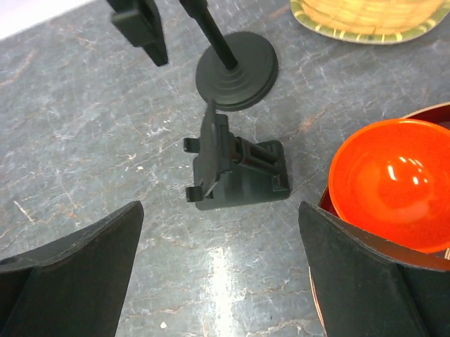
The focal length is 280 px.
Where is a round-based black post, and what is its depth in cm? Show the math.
Position in the image: (238, 68)
Endpoints: (201, 56), (270, 43)
Apparent size = sqrt((270 - 201)**2 + (56 - 43)**2) = 70 px
Real size ~ 9.3 cm
Depth = focal length * real size / apparent size = 280 * 9.3 / 70 = 37.2 cm
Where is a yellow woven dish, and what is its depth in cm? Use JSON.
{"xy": [361, 21], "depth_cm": 31.6}
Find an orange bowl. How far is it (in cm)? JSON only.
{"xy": [389, 177], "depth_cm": 25.0}
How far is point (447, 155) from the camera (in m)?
0.22
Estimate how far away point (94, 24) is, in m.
0.50
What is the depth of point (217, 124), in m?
0.21
